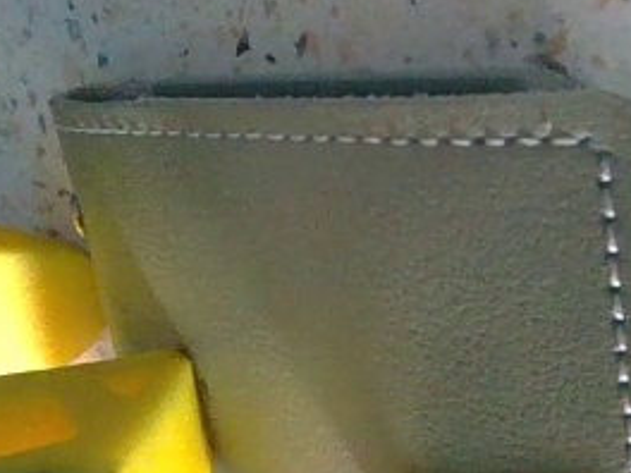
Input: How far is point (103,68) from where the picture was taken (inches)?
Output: 5.1 inches or so.
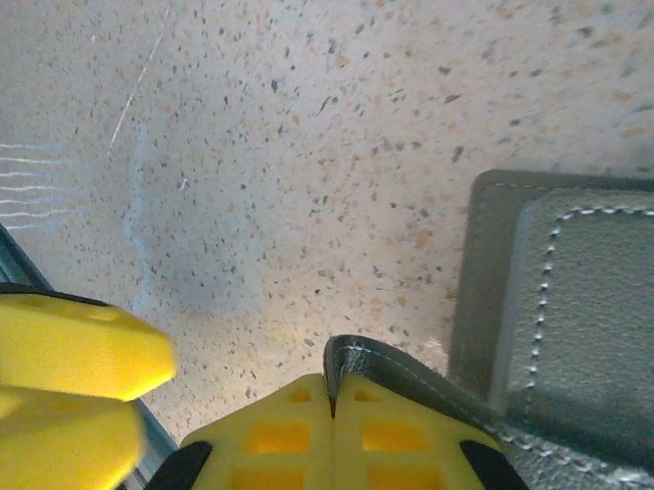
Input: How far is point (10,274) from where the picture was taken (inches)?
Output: 15.9 inches or so.
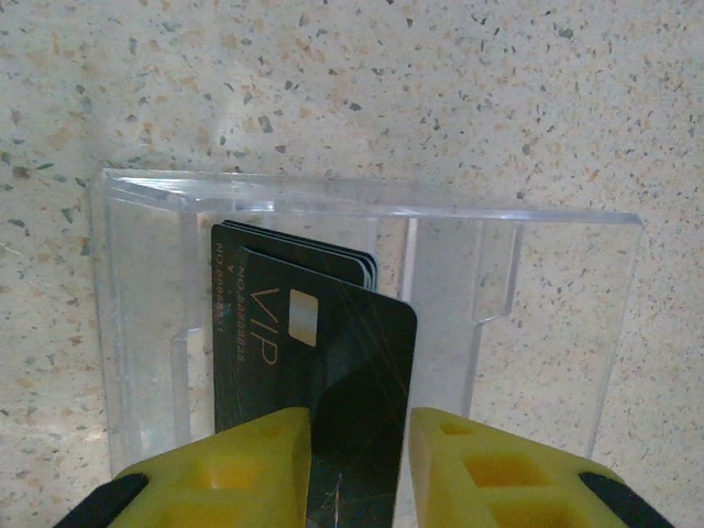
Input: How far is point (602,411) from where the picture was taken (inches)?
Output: 9.2 inches or so.
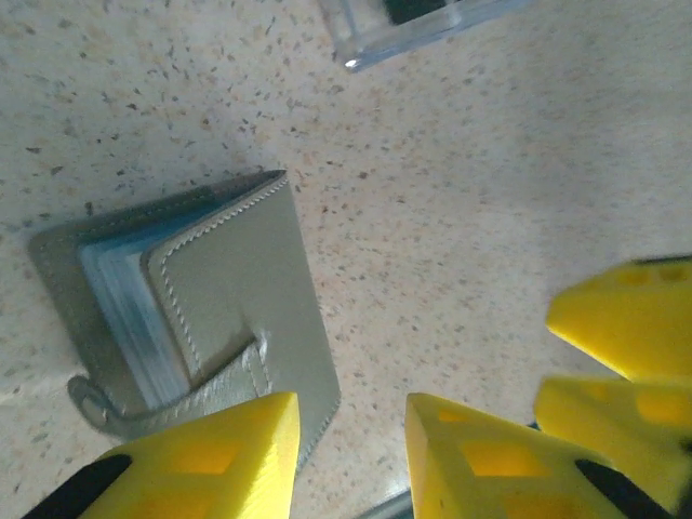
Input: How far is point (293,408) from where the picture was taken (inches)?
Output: 3.3 inches or so.
